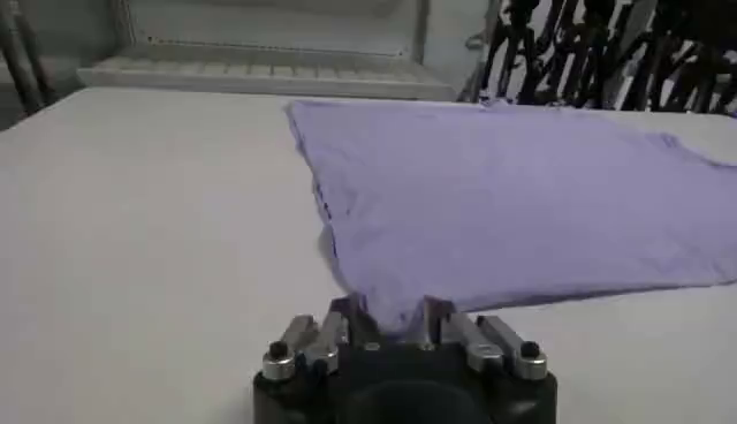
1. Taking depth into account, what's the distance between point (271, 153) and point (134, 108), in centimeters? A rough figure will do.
20 cm
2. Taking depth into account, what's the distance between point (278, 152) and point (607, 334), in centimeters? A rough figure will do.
31 cm
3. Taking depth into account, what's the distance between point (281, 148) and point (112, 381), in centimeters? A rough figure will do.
26 cm
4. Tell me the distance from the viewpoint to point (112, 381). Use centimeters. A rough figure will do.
17 cm
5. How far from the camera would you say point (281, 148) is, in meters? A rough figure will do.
0.39 m
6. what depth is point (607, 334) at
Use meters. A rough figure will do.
0.22 m
